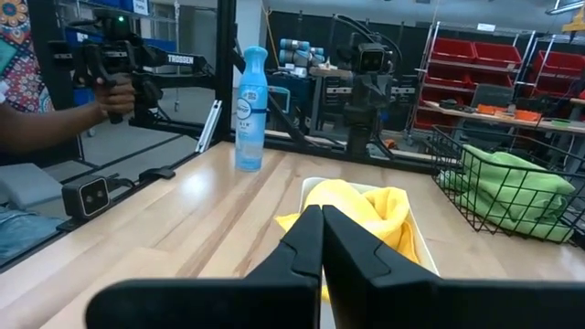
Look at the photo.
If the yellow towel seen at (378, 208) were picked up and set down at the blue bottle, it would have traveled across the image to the left.
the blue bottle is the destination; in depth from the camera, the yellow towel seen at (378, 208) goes farther
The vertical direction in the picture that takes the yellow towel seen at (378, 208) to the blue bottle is up.
